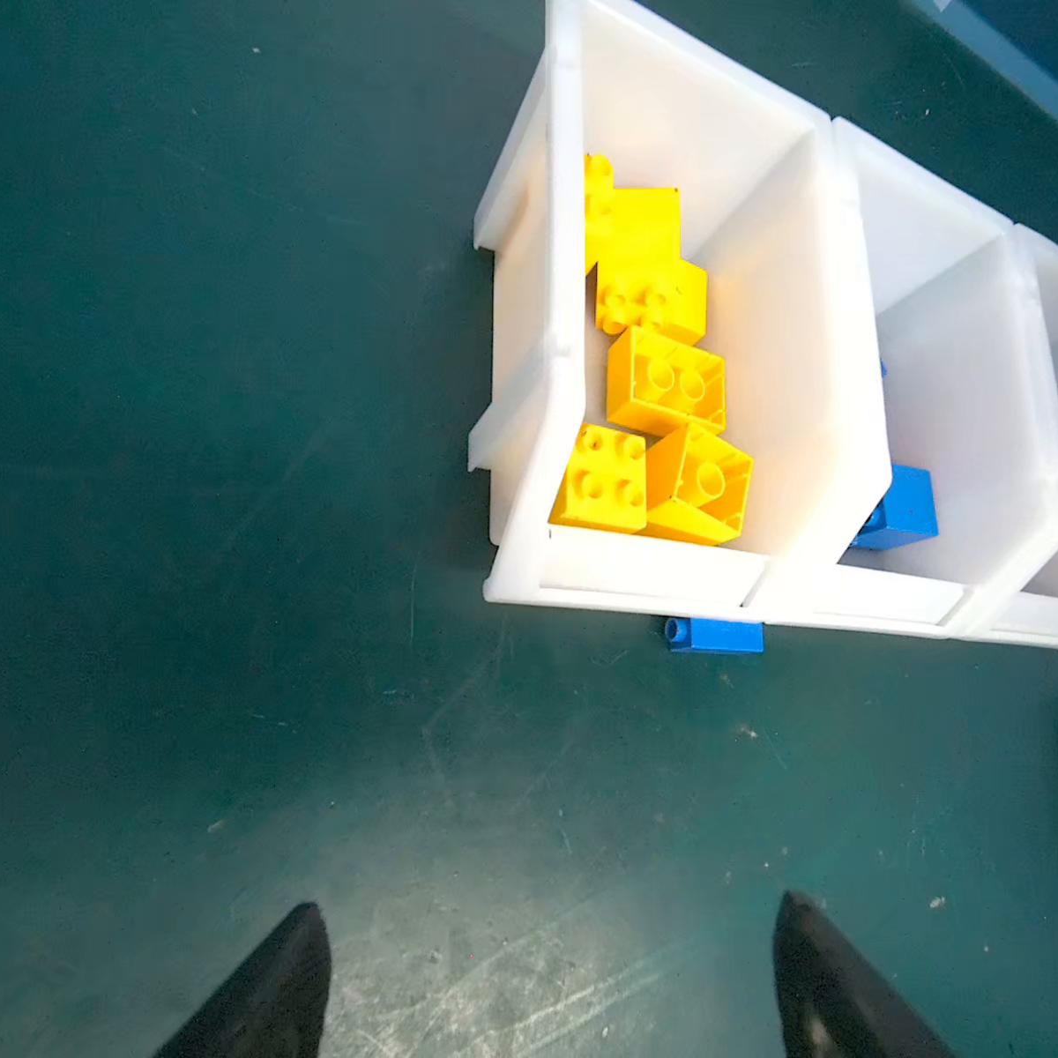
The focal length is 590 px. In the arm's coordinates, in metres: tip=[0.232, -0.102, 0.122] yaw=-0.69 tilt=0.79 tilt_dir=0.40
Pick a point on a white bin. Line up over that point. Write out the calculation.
White bin: pixel (638, 97)
Where the gripper would land: (401, 808)
Error right in the image ≈ 0.062 m
Error up in the image ≈ 0.229 m
Image right, in the arm's axes = (cos(yaw), sin(yaw)) = (cos(-0.69), sin(-0.69)) = (0.771, -0.637)
Image up, in the arm's axes = (-sin(yaw), cos(yaw)) = (0.637, 0.771)
Move = error right × image right + error up × image up = 0.062 × (0.771, -0.637) + 0.229 × (0.637, 0.771) = (0.194, 0.137) m
Goal = tip + move = (0.232, -0.102) + (0.194, 0.137) = (0.426, 0.035) m
Distance to move = √(0.194² + 0.137²) = 0.237 m
Already lined up (within 0.02 m)? 0.237 ≥ 0.02, so no
